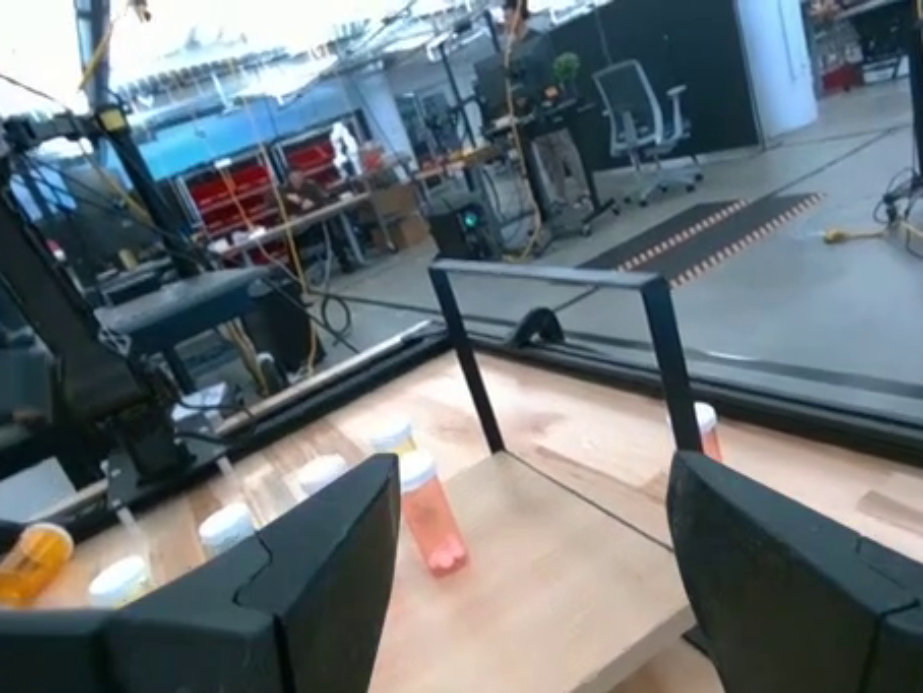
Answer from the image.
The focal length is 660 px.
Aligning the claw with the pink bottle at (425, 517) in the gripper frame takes 3.7 cm to the left and 14.2 cm down.
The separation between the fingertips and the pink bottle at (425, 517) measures 25.1 cm.
